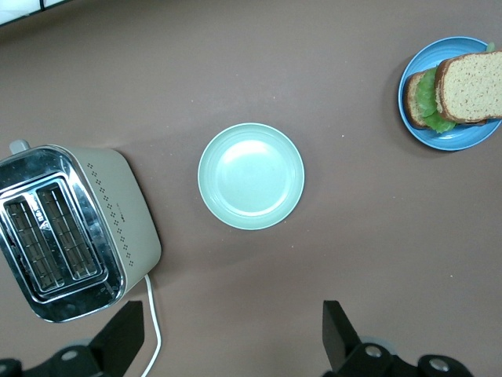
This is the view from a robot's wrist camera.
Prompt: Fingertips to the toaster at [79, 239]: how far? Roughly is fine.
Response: Around 37 centimeters to the toaster at [79, 239].

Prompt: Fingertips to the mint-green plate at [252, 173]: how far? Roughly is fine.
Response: Around 43 centimeters to the mint-green plate at [252, 173].

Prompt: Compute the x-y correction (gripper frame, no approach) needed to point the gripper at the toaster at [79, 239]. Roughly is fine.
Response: Shift 24 centimeters to the left and 3 centimeters down.

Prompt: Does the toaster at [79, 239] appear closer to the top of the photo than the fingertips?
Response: Yes.

